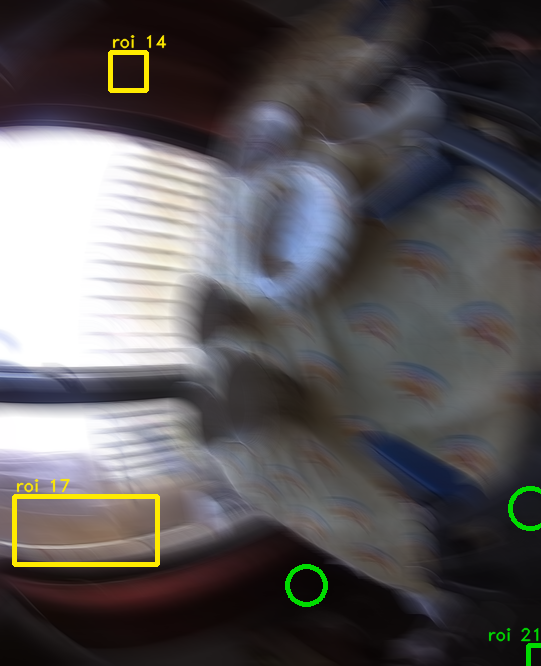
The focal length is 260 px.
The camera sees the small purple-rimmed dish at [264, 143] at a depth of 40.6 cm.
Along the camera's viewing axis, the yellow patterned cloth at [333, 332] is 29.1 cm out.
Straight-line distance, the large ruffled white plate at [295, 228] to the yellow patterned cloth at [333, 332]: 15.6 cm.
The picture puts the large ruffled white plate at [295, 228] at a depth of 33.5 cm.
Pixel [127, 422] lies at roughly 171.0 cm from the camera.
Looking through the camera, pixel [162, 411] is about 197.4 cm away.
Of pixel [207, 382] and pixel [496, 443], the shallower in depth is pixel [496, 443].
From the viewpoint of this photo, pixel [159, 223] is 64.7 cm away.
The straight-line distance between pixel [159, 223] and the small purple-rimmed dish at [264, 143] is 42.2 cm.
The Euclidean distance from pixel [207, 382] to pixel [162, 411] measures 181.6 cm.
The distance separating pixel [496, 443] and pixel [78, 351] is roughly 84.0 cm.
